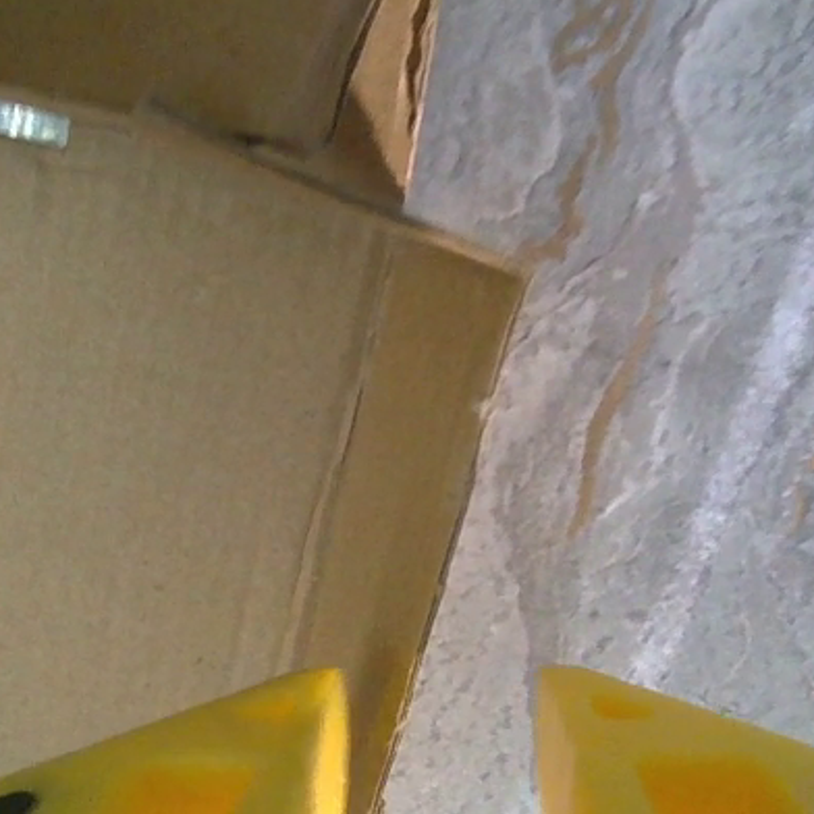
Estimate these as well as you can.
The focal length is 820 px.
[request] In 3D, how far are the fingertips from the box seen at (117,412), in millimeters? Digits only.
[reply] 63
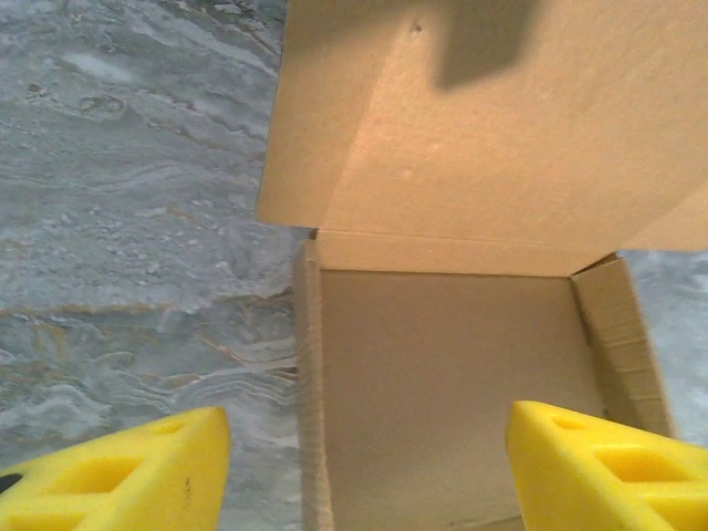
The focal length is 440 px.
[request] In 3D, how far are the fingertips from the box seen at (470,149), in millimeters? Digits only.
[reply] 115
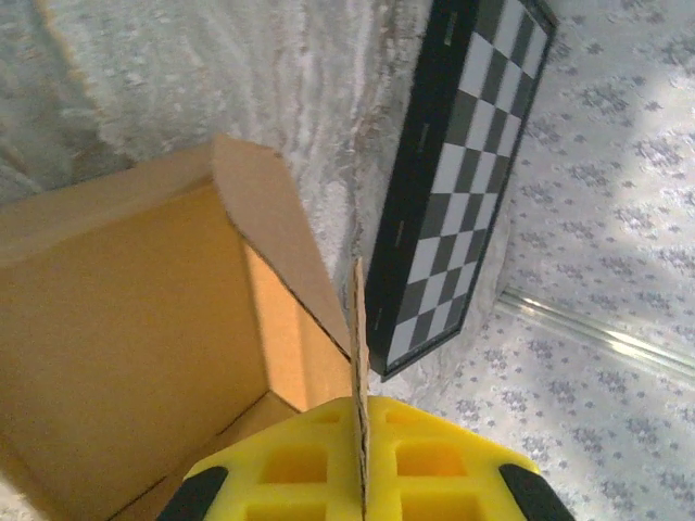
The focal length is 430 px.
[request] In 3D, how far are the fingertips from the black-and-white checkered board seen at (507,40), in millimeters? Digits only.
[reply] 361
